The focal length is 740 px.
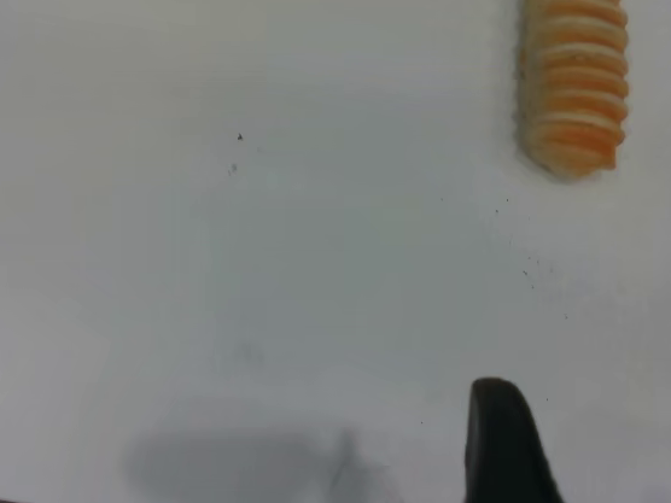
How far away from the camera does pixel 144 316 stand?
430 mm

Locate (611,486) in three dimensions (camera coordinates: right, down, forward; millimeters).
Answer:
(158, 135, 423)

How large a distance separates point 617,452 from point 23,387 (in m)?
0.34

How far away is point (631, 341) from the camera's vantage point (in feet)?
1.47

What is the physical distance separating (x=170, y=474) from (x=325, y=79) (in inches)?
10.23

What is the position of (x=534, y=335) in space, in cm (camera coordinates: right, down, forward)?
(12.0, 5.1, 44.4)

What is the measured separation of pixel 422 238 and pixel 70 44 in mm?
253

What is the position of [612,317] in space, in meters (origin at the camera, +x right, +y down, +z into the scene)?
(0.170, 0.041, 0.451)

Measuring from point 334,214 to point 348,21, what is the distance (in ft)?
0.45

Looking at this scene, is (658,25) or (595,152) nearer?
(595,152)

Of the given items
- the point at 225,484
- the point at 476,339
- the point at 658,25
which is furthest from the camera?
the point at 658,25

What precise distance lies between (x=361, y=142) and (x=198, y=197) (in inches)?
4.24

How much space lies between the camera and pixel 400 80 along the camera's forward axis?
19.12 inches

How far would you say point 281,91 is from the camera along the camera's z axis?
0.48 metres

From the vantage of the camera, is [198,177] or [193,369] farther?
[198,177]

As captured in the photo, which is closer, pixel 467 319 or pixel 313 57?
pixel 467 319

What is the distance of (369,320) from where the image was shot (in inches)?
17.30

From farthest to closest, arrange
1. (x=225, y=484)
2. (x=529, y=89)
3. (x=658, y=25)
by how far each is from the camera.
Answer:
(x=658, y=25) > (x=529, y=89) > (x=225, y=484)

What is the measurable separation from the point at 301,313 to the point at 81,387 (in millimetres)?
129

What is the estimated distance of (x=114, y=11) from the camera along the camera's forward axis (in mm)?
484

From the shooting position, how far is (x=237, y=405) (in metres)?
0.42

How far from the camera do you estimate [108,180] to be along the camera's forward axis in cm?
45.2

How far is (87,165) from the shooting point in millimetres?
454
